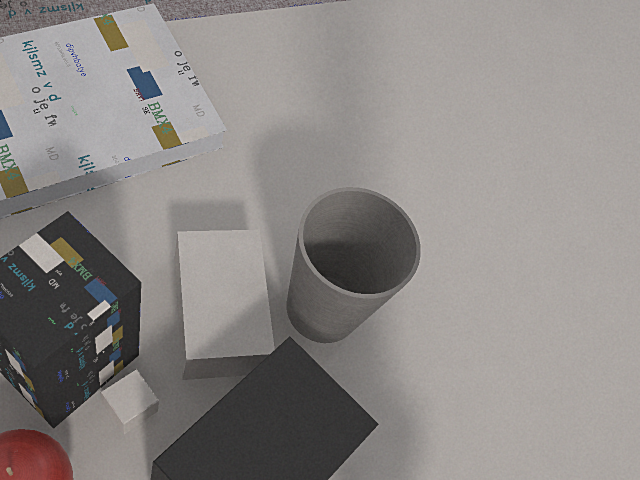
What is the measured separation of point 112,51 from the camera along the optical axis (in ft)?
2.112

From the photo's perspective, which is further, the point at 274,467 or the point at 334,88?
the point at 334,88

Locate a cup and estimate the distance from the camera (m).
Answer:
[350, 258], 0.583 m

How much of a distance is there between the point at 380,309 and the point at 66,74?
1.067 feet

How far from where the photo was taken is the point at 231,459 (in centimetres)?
43.8

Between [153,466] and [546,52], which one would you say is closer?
[153,466]

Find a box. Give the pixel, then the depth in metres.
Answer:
(65, 317), 0.419 metres

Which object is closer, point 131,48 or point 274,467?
point 274,467

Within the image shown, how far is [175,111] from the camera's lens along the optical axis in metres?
0.628

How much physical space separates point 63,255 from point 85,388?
0.112m

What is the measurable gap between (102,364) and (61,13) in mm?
1383

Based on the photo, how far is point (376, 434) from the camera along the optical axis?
0.558 metres

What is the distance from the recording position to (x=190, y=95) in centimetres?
63.9

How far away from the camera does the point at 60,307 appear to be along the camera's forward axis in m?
0.421

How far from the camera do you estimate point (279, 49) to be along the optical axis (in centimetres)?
72.2

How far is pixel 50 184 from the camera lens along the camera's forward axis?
0.570m

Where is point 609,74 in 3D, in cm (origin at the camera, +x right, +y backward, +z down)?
(31.4, -81.0, -17.9)

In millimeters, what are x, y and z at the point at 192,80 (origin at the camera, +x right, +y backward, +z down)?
(-111, -648, -138)

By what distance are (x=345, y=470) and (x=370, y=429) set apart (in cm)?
9.0
